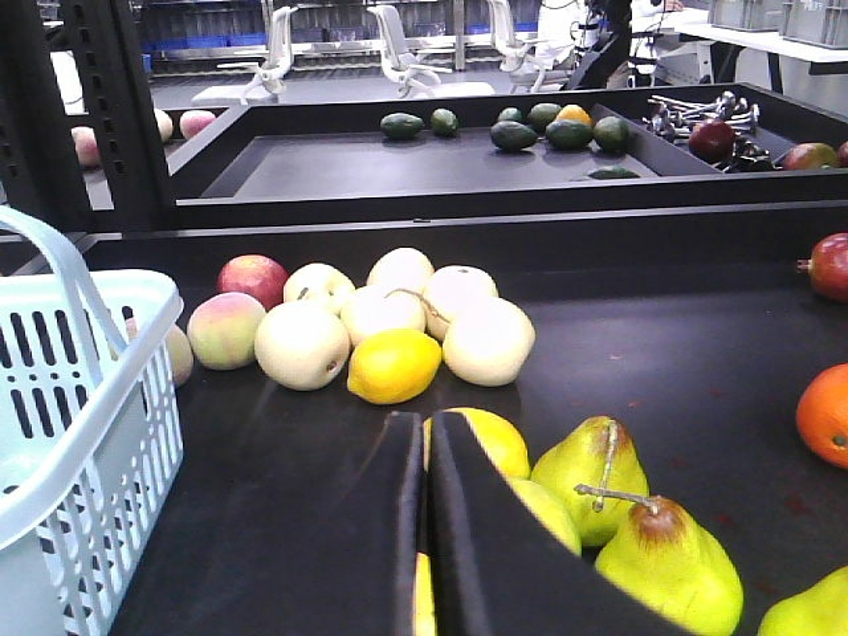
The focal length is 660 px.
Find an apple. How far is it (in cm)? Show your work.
Pixel: (301, 343)
Endpoints: (269, 312), (333, 377)
Size in pixels = sqrt((333 - 269)^2 + (377 - 312)^2) = 91 px
Physical size ≈ 8.4 cm
Distance = focal length * physical size / size in pixels = 660 * 8.4 / 91 = 60.9 cm
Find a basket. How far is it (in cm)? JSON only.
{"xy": [89, 423], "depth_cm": 33.1}
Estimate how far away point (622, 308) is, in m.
0.739
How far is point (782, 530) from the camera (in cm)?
44.3
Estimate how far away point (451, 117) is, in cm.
149.4
